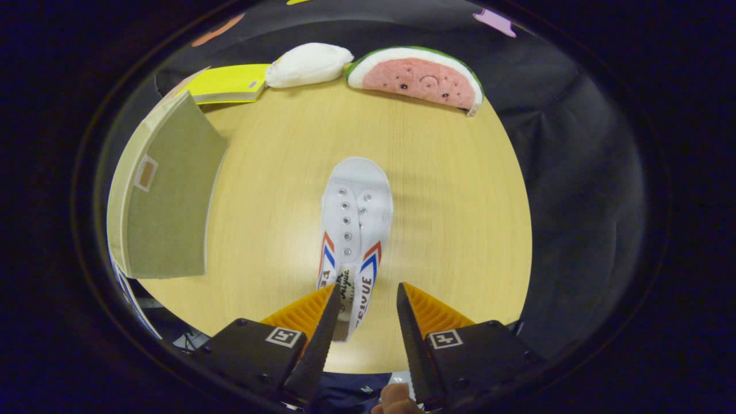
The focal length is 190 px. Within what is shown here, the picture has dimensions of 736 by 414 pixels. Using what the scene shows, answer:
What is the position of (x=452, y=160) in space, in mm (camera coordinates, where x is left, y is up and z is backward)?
(-138, 101, -290)

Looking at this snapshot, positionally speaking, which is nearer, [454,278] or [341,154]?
[454,278]

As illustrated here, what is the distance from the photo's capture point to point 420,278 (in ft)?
0.747

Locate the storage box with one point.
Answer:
(164, 195)

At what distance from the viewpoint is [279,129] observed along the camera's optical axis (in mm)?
271

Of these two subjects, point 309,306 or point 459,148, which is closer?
point 309,306

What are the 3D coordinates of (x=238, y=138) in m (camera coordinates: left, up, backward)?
(0.255, 0.159, -0.251)

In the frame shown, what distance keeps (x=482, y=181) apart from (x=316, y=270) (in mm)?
312

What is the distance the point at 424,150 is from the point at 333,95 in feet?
0.794

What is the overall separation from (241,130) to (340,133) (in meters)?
0.205

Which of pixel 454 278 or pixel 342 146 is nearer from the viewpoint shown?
pixel 454 278

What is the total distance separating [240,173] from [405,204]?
26.8 centimetres

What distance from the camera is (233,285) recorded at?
187mm

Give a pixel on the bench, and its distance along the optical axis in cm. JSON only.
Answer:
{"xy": [448, 230], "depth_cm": 25.2}

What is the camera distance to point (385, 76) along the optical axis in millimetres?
257

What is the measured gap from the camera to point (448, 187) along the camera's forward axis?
0.895ft

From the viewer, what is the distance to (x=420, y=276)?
0.228m

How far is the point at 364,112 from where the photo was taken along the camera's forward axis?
30.8 cm
